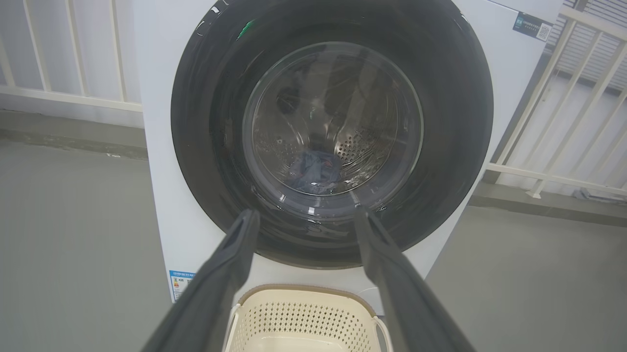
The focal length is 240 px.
how far between the spot at (536,50) and the spot at (540,238)
(Unit: cm) 114.3 centimetres.
how far between the spot at (509,27) and the spot at (263,149)
(Unit: cm) 39.4 centimetres.
how far between the spot at (101,278) and the spot at (467,217)
(Unit: cm) 140.0 centimetres.
Find the distance between the spot at (101,278) and the camera. (Unit: cm) 55.7 centimetres.
quick q: the spot at (509,27) under 20 centimetres from the cam? No.
please estimate depth for the spot at (263,149)
(Unit: cm) 39.9 centimetres.
